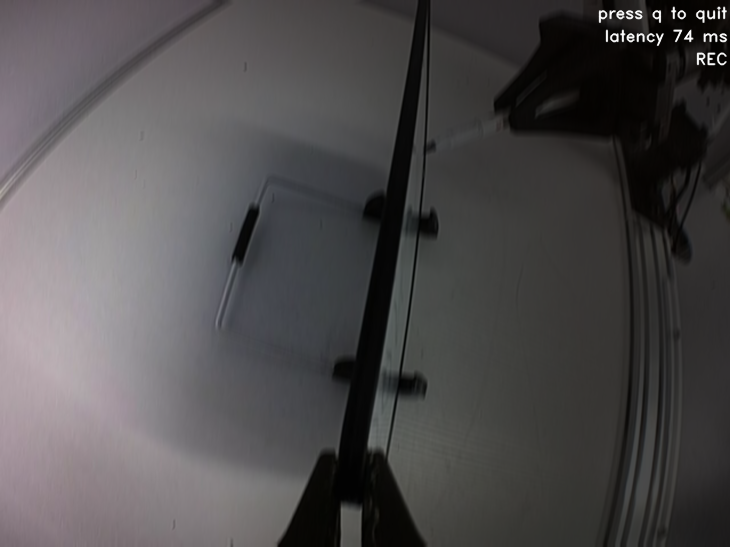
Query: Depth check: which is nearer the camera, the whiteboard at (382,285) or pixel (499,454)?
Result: the whiteboard at (382,285)
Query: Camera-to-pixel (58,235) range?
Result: approximately 301 mm
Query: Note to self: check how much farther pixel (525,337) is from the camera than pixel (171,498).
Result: approximately 119 mm
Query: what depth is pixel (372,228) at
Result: approximately 371 mm
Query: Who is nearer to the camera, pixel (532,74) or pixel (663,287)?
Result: pixel (532,74)
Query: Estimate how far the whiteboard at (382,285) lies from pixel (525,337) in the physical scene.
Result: approximately 307 mm
